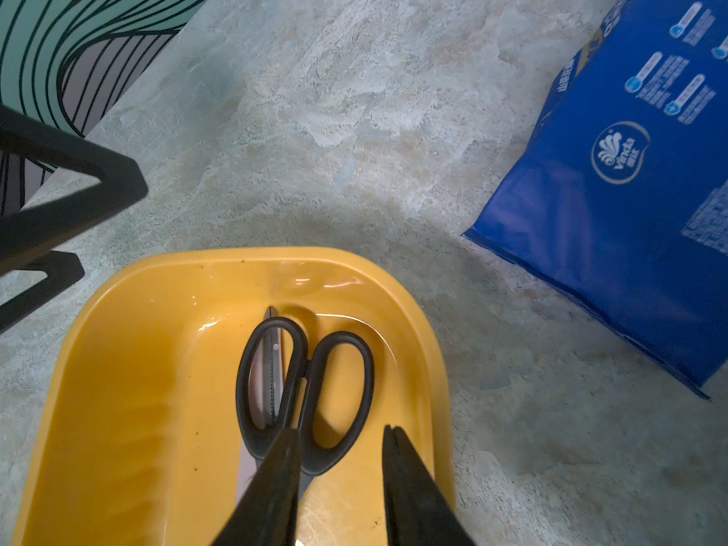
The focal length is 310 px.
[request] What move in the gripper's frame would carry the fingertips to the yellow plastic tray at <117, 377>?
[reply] left: 10.6 centimetres / down: 2.3 centimetres / forward: 4.9 centimetres
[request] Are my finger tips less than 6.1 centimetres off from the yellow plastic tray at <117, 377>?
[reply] no
